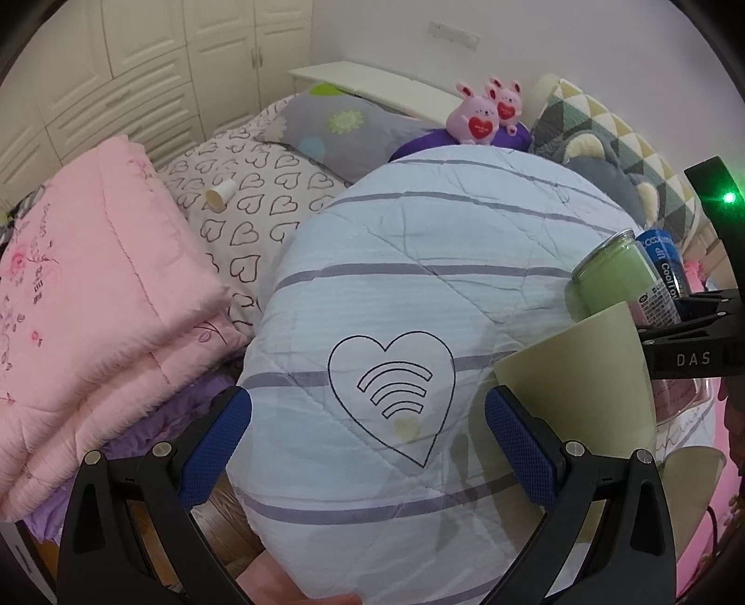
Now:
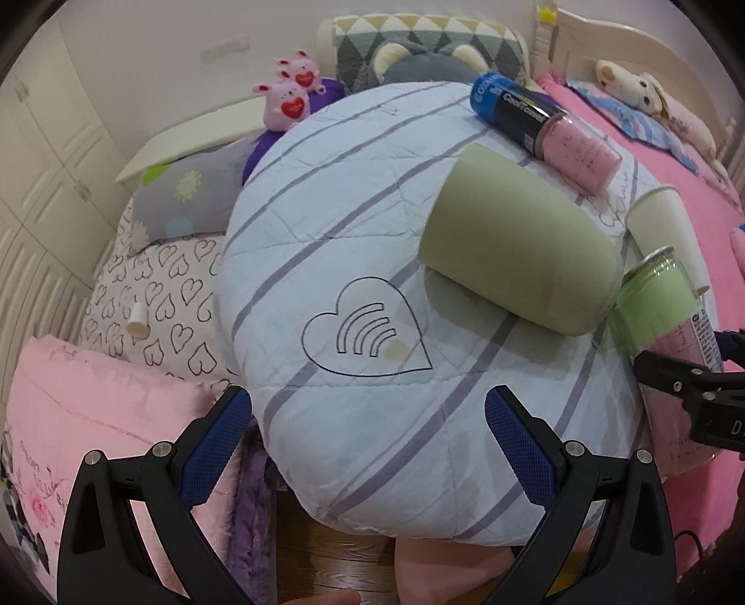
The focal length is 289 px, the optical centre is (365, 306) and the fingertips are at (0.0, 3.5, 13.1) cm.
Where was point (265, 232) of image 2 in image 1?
[380, 218]
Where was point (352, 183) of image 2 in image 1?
[489, 237]
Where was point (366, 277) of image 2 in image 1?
[437, 338]
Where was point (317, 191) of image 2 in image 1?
[454, 220]
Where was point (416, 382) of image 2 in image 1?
[399, 468]
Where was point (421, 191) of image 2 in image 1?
[541, 296]
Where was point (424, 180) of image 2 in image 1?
[549, 287]
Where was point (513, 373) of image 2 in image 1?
[479, 522]
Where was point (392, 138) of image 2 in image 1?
[549, 224]
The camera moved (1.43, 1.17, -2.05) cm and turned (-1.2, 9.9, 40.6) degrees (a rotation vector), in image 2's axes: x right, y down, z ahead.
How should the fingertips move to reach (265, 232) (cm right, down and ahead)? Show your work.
Match in image 1: (380, 218)
Lens distortion: small
Without the rotation = (380, 218) rotated by (1.2, -9.9, -40.6) degrees = (269, 239)
Disparity in y = 239 - 232 = 7 px, too small to triangulate
Estimated depth: about 20.2 cm
Right of the camera: about -7.5 cm
Down from the camera: about -5.5 cm
Offset = (right, down, depth) - fingertips = (-7.5, -5.5, 20.2) - (0.0, 3.5, 13.1) = (-7.5, -9.0, 7.1) cm
Between the fingers? no
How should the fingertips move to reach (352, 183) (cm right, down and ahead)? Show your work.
Match in image 1: (489, 237)
Lens distortion: too large to triangulate
Estimated depth: about 22.0 cm
Right of the camera: about -1.1 cm
Down from the camera: about -10.0 cm
Offset = (right, down, depth) - fingertips = (-1.1, -10.0, 22.0) - (0.0, 3.5, 13.1) = (-1.1, -13.5, 8.9) cm
Between the fingers? no
